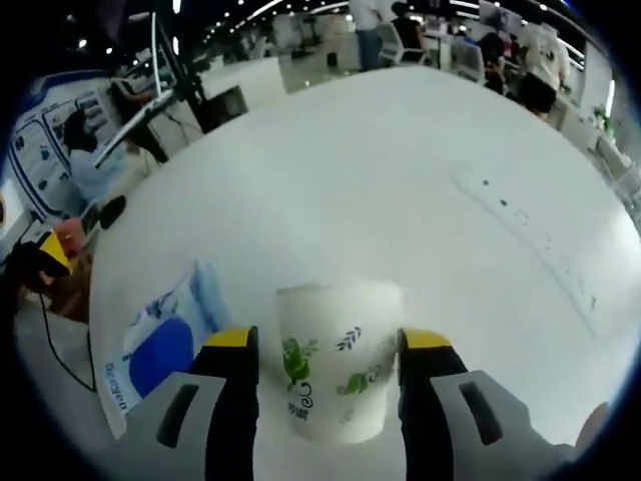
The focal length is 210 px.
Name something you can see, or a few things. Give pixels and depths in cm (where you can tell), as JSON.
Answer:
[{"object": "monitor", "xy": [215, 105]}, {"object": "white table", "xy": [400, 180], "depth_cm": 21.4}, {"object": "blue-and-white packet", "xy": [151, 345]}, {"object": "white paper cup", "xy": [336, 366], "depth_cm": 7.7}]

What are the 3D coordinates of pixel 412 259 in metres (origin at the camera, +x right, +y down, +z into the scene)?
(0.071, 0.018, 0.163)

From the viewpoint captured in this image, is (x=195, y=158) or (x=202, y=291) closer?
(x=202, y=291)

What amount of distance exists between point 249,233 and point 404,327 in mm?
163

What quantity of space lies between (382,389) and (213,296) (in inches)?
5.83

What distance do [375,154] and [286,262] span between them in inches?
6.68

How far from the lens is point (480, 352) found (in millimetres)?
109

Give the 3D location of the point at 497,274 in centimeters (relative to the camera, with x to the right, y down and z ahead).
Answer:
(15.1, 3.3, 13.9)

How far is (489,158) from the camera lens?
0.22m

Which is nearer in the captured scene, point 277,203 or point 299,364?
point 299,364

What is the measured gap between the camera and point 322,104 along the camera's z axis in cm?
36.9

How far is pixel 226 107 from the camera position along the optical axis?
5.034ft

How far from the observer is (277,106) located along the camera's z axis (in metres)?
0.40

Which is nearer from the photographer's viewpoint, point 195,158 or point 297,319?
point 297,319

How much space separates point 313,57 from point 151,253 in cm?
549.9

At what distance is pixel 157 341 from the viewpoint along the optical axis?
13.5cm

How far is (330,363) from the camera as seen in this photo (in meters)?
0.08

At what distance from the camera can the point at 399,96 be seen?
14.15 inches
